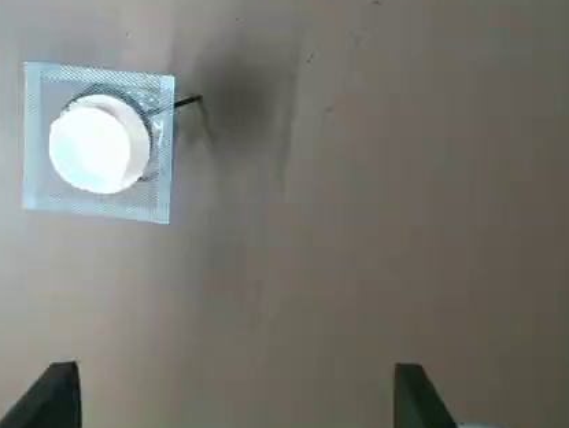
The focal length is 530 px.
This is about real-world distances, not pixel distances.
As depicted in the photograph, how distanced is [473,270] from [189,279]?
0.32 metres

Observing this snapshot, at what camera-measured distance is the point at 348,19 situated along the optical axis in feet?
1.74

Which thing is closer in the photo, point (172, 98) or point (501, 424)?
point (172, 98)

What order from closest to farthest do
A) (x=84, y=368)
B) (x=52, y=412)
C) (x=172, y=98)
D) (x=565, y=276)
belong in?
(x=52, y=412)
(x=172, y=98)
(x=565, y=276)
(x=84, y=368)

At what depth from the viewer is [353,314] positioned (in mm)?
620

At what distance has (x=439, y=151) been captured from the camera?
56.7 centimetres

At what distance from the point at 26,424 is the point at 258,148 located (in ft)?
1.56

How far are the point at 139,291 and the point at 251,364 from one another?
0.518 ft

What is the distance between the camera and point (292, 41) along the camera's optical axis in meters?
0.54

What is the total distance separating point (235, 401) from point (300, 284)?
0.560 feet

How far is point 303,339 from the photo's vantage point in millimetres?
629

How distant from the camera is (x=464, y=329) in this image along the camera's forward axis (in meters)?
0.62

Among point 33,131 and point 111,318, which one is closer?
point 33,131

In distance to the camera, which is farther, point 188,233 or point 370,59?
point 188,233

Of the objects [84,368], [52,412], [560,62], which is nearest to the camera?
[52,412]

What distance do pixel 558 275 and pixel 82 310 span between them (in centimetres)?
54.5

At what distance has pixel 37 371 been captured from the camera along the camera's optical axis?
64.5cm

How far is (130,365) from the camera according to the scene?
0.64 m

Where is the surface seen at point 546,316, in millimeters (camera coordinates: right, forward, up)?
(298, 617, -116)

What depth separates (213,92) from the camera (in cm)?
55.3

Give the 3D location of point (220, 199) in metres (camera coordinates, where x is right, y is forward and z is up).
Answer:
(-0.071, 0.585, 0.016)

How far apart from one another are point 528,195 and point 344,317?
243 mm

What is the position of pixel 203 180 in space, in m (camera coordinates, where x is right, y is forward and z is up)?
(-0.089, 0.579, 0.037)
